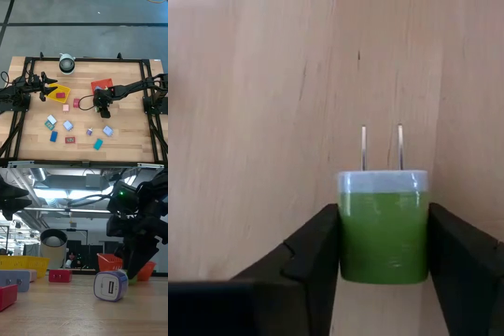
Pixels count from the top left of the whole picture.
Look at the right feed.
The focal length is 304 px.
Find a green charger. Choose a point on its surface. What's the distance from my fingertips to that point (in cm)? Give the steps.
Where the fingertips would meet: at (385, 218), depth ≈ 10.9 cm
Green charger: at (384, 227), depth ≈ 8.5 cm
Forward = object depth − fingertip depth = 8.5 − 10.9 = -2.4 cm
Right of the fingertips ≈ -0.3 cm
Down from the fingertips ≈ -0.1 cm
Straight-line distance = √(forward² + right² + down²) = √((-2.4)² + (-0.3)² + (-0.1)²) = 2.4 cm
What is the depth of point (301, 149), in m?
0.129
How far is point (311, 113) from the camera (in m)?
0.129
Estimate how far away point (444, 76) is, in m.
0.119
